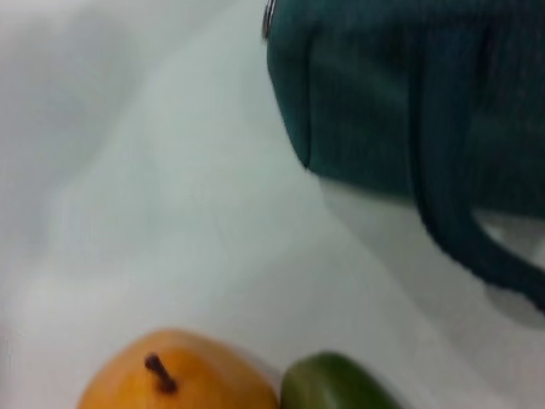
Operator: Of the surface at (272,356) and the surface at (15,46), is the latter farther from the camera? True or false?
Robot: true
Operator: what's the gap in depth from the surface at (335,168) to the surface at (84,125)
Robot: roughly 3.0 inches
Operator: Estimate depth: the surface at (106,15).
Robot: roughly 16.7 inches
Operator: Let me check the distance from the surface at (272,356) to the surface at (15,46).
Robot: roughly 9.4 inches
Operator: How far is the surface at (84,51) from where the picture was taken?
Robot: roughly 16.3 inches
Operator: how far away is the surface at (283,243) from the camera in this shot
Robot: roughly 13.4 inches
